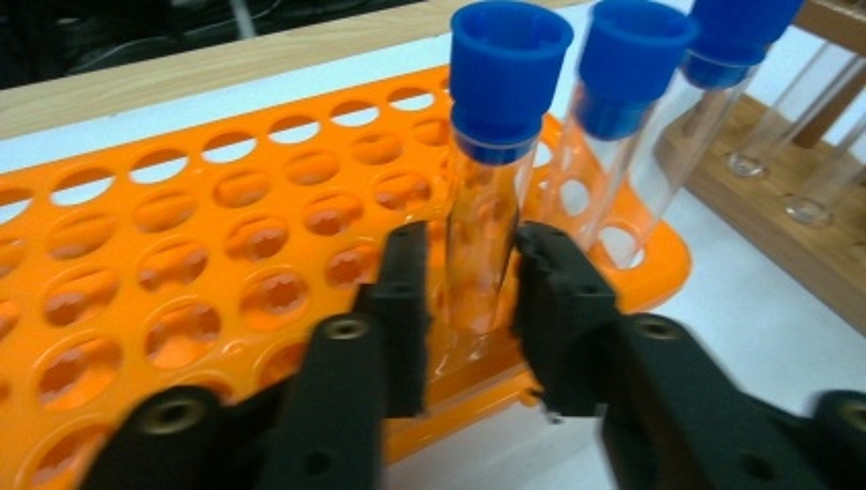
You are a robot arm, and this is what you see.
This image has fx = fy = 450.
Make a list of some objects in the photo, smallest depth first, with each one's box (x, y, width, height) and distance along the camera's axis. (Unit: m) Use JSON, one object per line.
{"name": "clear glass test tube", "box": [445, 131, 92, 204], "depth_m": 0.080}
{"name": "clear glass test tube", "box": [539, 84, 102, 165], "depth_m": 0.085}
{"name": "clear glass test tube", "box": [588, 53, 168, 217], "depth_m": 0.088}
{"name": "orange test tube rack", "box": [0, 67, 690, 423], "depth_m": 0.122}
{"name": "clear glass test tube", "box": [729, 43, 137, 135], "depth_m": 0.155}
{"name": "wooden test tube rack", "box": [686, 0, 180, 335], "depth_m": 0.163}
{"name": "clear glass test tube", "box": [784, 114, 82, 113], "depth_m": 0.193}

